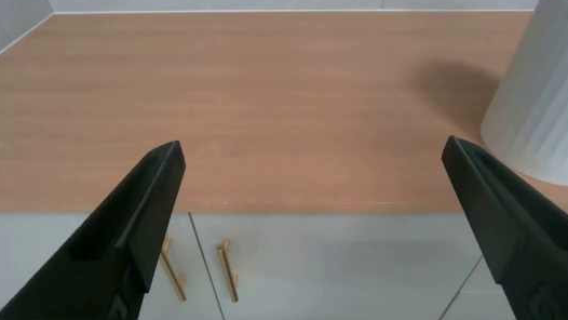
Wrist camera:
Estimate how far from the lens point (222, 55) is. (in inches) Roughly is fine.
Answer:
25 inches.
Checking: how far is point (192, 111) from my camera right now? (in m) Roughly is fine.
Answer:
0.51 meters.
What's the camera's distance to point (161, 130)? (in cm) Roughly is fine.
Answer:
47 centimeters.
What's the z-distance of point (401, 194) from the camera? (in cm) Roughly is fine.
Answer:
38 centimeters.
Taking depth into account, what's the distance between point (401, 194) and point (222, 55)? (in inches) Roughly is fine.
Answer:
16 inches.
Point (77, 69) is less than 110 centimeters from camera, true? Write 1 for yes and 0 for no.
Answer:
1
